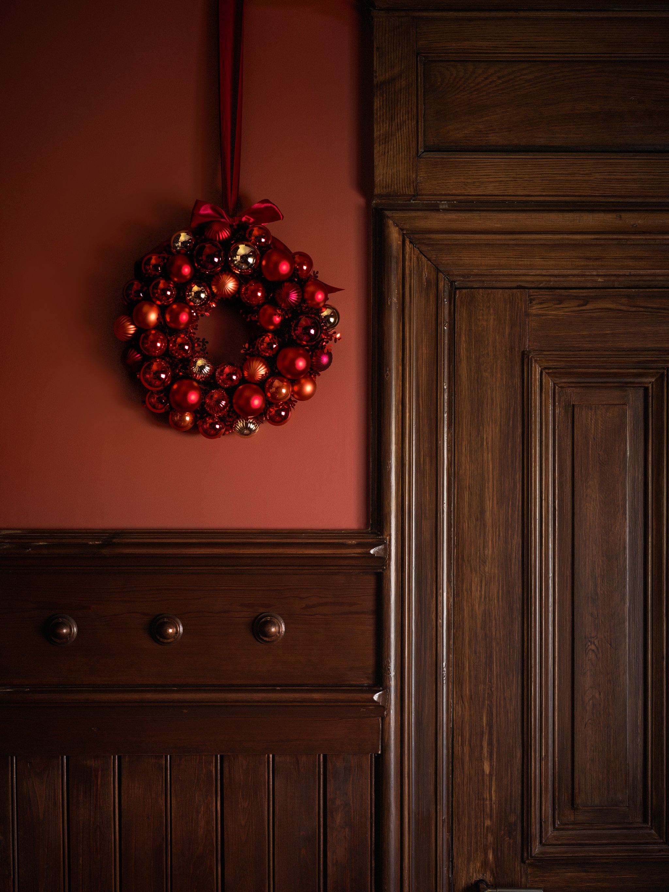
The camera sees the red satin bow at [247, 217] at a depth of 51.0 in.
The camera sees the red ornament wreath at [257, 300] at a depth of 50.6 in.
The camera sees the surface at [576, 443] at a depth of 54.5 in.
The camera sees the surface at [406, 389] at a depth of 52.6 in.
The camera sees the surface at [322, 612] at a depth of 52.0 in.
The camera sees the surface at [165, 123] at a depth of 52.4 in.
